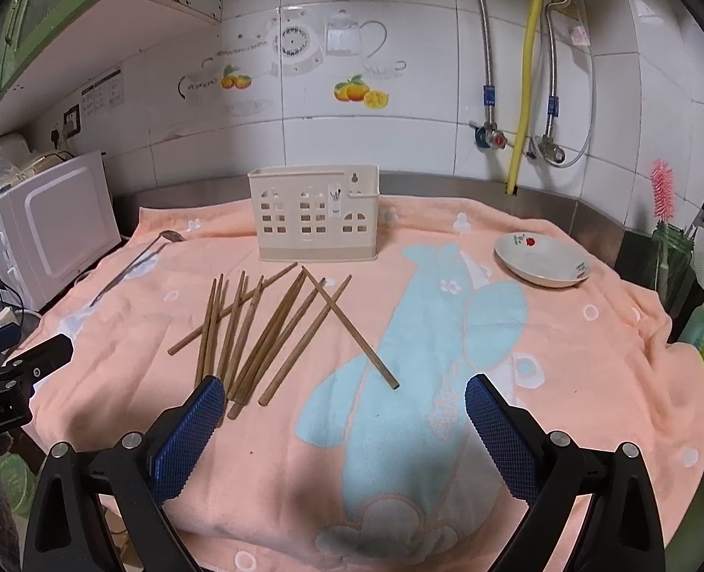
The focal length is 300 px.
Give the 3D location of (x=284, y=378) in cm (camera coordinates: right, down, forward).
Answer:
(-6.4, 8.8, 26.9)

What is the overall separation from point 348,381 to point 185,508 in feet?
0.610

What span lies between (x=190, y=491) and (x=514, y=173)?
2.238 feet

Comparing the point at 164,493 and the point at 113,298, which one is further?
the point at 113,298

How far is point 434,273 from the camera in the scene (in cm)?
44.0

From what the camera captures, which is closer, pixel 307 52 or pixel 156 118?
pixel 307 52

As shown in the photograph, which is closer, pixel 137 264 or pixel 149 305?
pixel 149 305

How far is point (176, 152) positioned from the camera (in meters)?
0.529

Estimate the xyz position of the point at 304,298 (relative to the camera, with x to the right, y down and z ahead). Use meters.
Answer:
(-0.062, 0.016, 0.385)

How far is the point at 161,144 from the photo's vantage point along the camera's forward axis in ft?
1.692

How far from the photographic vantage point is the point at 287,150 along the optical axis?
0.532m

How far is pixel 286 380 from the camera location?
0.876 feet

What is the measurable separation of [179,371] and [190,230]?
1.396ft

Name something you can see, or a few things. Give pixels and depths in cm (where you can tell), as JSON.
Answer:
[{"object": "metal slotted spoon", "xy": [172, 236], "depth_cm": 52.2}, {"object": "white microwave", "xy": [49, 227]}, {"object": "cream perforated utensil holder", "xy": [315, 220], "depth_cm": 43.4}, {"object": "small white dish", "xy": [542, 261], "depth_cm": 46.4}, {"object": "peach towel", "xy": [561, 353], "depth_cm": 28.2}]

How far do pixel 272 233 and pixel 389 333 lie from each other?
24.8cm

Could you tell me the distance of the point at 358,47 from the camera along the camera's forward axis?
16.33 inches

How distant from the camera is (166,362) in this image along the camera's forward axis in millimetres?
274

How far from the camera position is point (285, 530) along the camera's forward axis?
0.148 m
